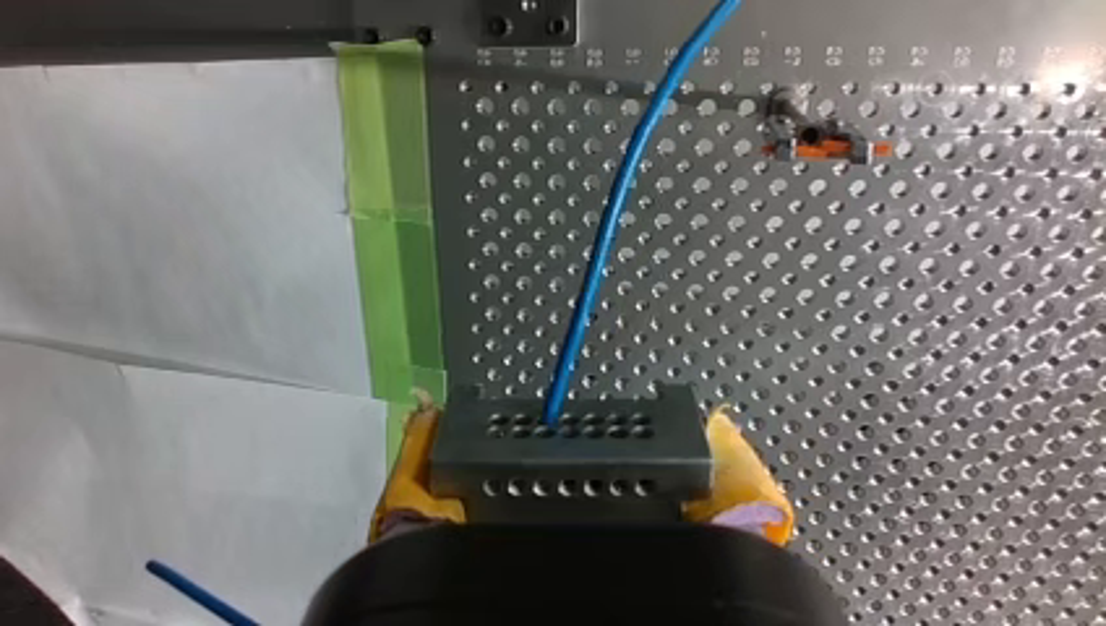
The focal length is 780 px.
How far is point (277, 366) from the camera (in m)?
0.518
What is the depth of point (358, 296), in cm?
48.6
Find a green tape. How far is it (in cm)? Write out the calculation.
Location: (382, 79)
Opposite edges: (379, 46), (405, 410)
Size in pixels = √((405 - 379)² + (410 - 46)²) = 365 px
True size ≈ 22.0 cm
Distance = focal length · true size / size in pixels = 780 · 22.0 / 365 = 47.0 cm
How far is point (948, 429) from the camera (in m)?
0.448
